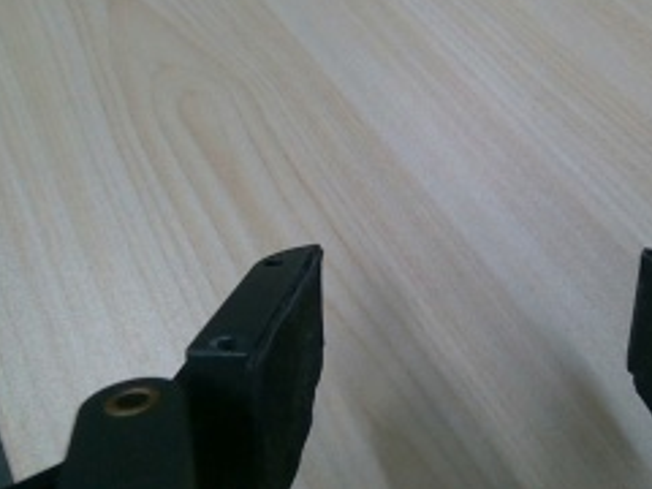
Query: What's the depth to the spot at pixel column 642, row 395, in mm? No need to be exact.
Result: The distance between the lens and the spot at pixel column 642, row 395 is 99 millimetres.
Query: What distance separates the spot at pixel column 623, row 457 from the spot at pixel column 411, row 457, in mm? No need to be exact.
Result: From the spot at pixel column 623, row 457 to the spot at pixel column 411, row 457 it is 41 millimetres.
Query: What depth does the camera see the spot at pixel column 411, row 457 at, in mm? No need to be exact.
Result: The spot at pixel column 411, row 457 is at a depth of 115 millimetres.
Query: What's the 3D distance the spot at pixel column 642, row 395 to the spot at pixel column 468, row 39, in mm? No need to be exact.
Result: Taking depth into account, the spot at pixel column 642, row 395 and the spot at pixel column 468, row 39 are 107 millimetres apart.
